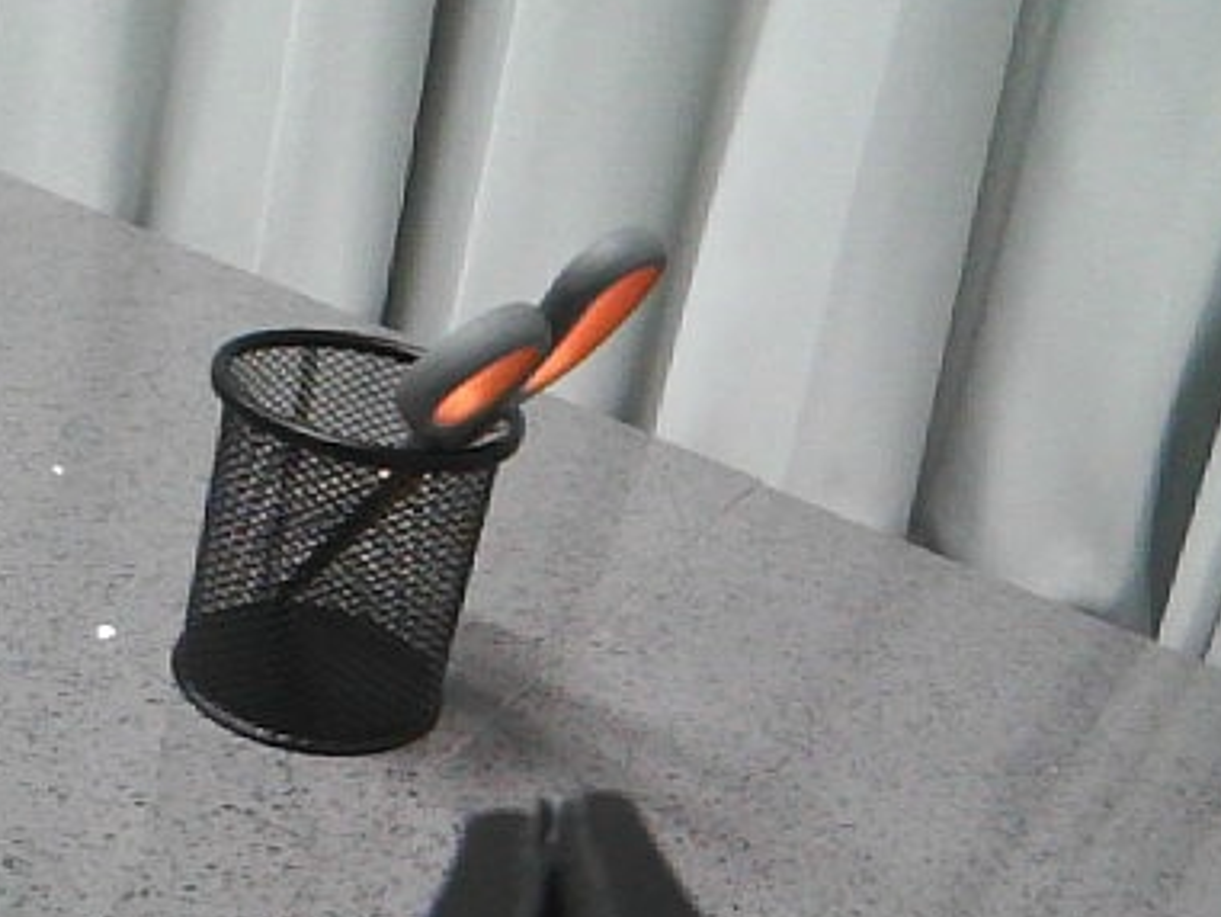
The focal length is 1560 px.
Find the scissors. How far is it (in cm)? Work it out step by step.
Position in the image: (514, 351)
Edges: (405, 422), (663, 247)
Size in pixels = √((663 - 405)² + (422 - 247)²) = 312 px
Real size ≈ 7.6 cm
Depth = focal length · real size / size in pixels = 1560 · 7.6 / 312 = 38.0 cm
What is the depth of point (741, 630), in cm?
58.4
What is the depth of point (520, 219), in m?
0.748
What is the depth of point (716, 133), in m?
0.734
